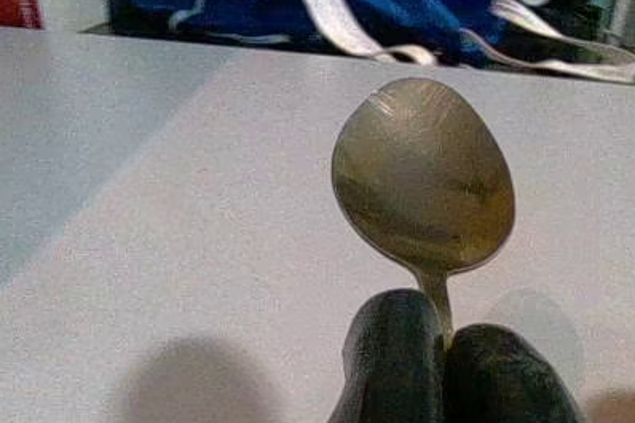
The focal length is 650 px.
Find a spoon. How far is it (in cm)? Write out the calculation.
Pixel: (422, 182)
Endpoints: (362, 104), (487, 260)
Size in pixels = √((487 − 362)² + (260 − 104)²) = 200 px
Physical size ≈ 4.1 cm
Depth = focal length × physical size ÷ size in pixels = 650 × 4.1 ÷ 200 = 13.3 cm
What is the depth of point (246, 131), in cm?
37.4
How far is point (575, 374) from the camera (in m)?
0.207
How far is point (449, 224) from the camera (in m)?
0.123
